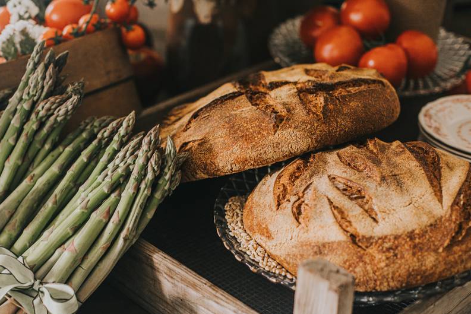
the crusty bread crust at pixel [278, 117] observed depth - 799 mm.
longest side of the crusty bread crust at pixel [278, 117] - 236 mm.
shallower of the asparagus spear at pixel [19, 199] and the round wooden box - The asparagus spear.
